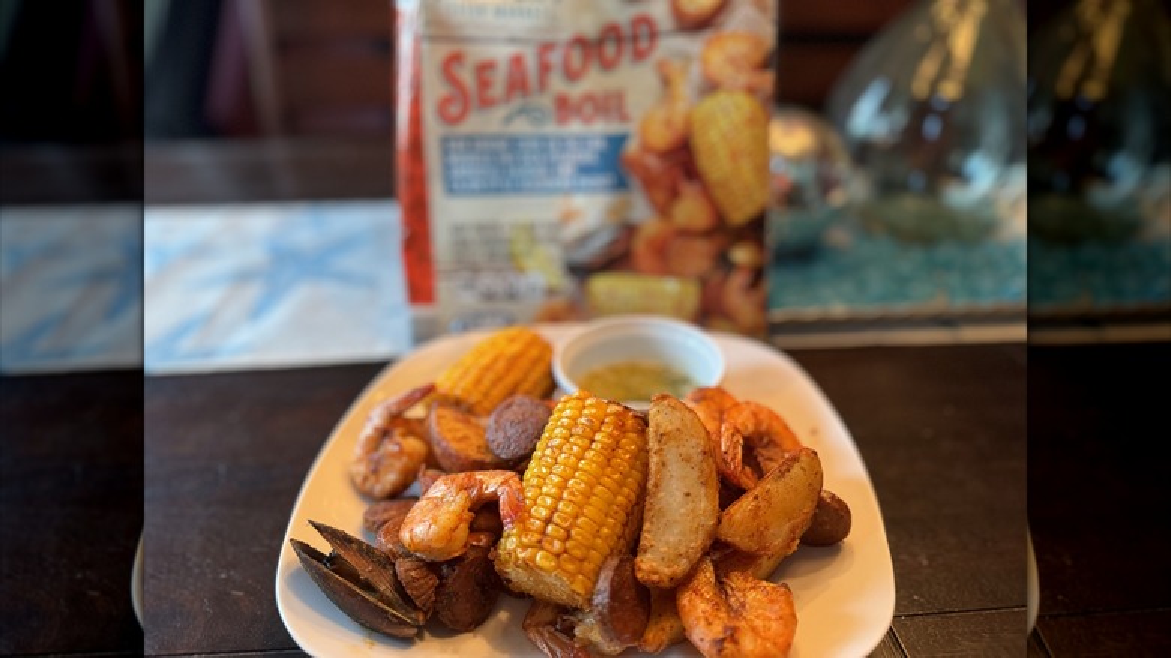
How distant is the potato wedge at pixel (676, 495) from the mussel shell at pixel (352, 595)?
(1) 0.486 m
(2) 0.238 m
(3) 0.116 m
(4) 0.995 m
(3)
How distant is the corn on the cob at pixel (577, 501) from the shrimp at pixel (458, 511)?
(1) 0.024 m
(2) 0.042 m
(3) 0.014 m
(2)
need width of the corn on the cob at pixel (577, 501)
(1) 0.027 m
(2) 0.042 m
(2)
